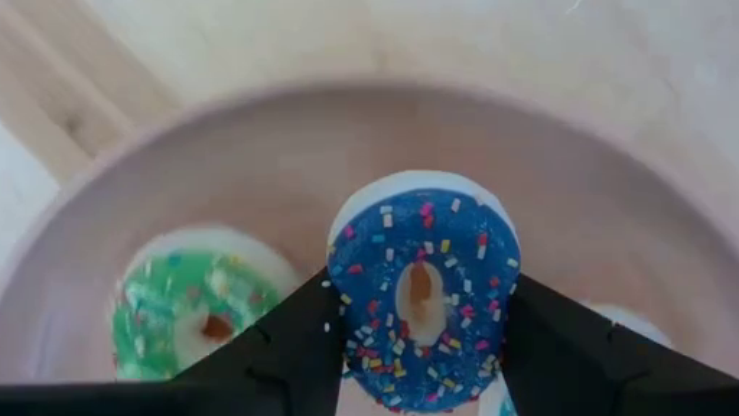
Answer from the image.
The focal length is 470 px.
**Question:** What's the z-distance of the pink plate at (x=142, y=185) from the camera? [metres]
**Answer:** Roughly 0.116m from the viewpoint.

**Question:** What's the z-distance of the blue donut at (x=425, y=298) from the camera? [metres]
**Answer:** Roughly 0.090m from the viewpoint.

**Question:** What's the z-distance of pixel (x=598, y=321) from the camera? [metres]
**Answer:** Roughly 0.075m from the viewpoint.

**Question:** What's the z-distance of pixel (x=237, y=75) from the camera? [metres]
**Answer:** Roughly 0.117m from the viewpoint.

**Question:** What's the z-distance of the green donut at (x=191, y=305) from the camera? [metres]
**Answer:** Roughly 0.115m from the viewpoint.

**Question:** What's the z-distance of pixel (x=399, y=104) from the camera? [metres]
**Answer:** Roughly 0.117m from the viewpoint.

